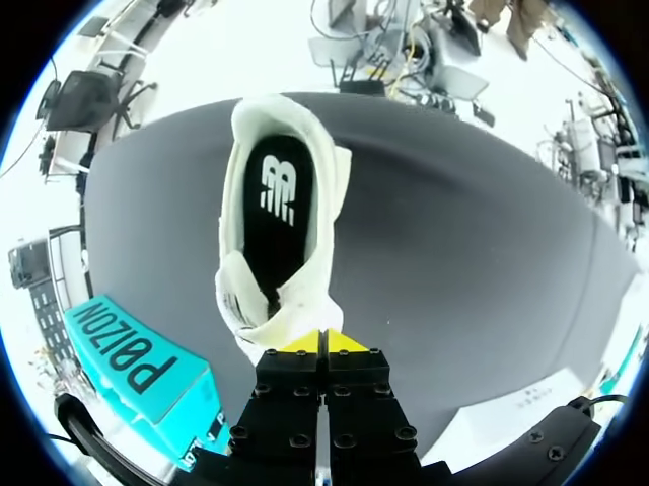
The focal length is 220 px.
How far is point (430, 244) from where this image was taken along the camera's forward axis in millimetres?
207

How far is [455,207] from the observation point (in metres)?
0.197

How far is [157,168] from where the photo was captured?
0.773ft

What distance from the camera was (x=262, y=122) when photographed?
12.0 cm

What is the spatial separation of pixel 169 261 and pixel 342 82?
947 millimetres

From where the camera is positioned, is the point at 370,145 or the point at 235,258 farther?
the point at 370,145

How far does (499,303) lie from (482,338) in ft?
0.177

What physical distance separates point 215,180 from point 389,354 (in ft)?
0.989

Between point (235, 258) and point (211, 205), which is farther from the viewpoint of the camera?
point (211, 205)

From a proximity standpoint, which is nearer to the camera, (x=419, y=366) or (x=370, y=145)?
(x=370, y=145)

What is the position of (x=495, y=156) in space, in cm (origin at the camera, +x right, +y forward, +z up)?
(20.1, 17.8, 11.1)

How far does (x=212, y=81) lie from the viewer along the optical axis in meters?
0.900

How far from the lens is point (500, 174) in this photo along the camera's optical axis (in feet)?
0.594

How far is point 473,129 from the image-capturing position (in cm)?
17.8

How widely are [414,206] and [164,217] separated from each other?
1.077 feet

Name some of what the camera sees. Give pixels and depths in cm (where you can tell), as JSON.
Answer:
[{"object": "shoebox", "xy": [133, 358]}, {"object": "shoe", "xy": [275, 233], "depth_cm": 18.6}]

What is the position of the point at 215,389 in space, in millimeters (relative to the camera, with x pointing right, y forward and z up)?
(-199, 285, -252)

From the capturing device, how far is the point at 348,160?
0.665 ft
